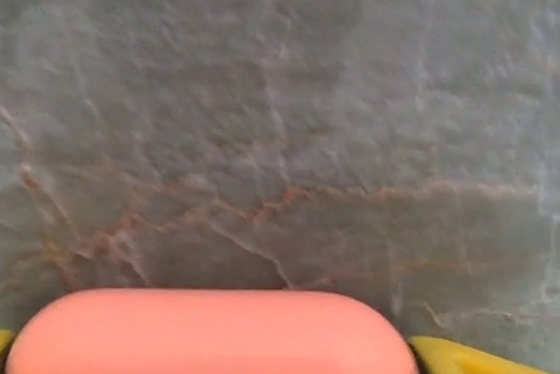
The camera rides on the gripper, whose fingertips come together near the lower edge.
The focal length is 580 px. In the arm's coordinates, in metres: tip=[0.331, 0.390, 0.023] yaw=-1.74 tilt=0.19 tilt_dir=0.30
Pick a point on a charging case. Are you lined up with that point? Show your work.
Charging case: at (209, 368)
Spot straight below the gripper: (220, 366)
Error right in the picture ~ 0.000 m
Error up in the picture ~ 0.012 m
Picture right, in the arm's axes = (cos(yaw), sin(yaw)) = (cos(-1.74), sin(-1.74)) = (-0.168, -0.986)
Picture up, in the arm's axes = (-sin(yaw), cos(yaw)) = (0.986, -0.168)
Move = error right * picture right + error up * picture up = 0.000 * (-0.168, -0.986) + 0.012 * (0.986, -0.168) = (0.012, -0.002) m
Goal = tip + move = (0.331, 0.390) + (0.012, -0.002) = (0.343, 0.388) m
Distance to move = sqrt(0.012**2 + (-0.002)**2) = 0.012 m
Lined up (within 0.02 m)? 0.012 < 0.02, so yes
